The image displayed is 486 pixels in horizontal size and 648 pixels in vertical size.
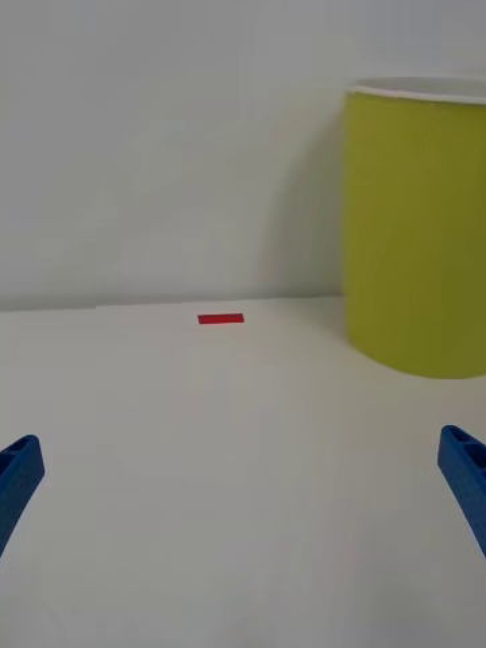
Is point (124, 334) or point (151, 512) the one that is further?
point (124, 334)

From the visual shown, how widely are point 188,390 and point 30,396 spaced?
4.98 inches

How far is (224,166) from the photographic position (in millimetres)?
519

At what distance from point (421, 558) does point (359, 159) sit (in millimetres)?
280

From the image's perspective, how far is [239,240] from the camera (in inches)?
21.93

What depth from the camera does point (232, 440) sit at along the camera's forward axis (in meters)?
0.388

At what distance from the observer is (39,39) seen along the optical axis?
1.477 ft

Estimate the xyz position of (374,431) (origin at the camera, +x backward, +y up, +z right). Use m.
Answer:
(-0.398, -0.079, 0.098)

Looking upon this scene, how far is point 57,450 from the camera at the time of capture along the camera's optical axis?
376 mm

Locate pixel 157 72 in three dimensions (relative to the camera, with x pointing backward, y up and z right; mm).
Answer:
(-472, 230, -78)

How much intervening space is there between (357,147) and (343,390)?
196 millimetres

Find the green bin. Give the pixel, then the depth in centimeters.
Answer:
(451, 232), 38.7 centimeters

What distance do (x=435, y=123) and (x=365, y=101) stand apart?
0.059 metres

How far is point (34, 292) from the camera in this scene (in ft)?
1.832

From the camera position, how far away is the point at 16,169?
50.0cm

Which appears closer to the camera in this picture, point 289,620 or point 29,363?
point 289,620

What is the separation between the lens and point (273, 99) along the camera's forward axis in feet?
1.620
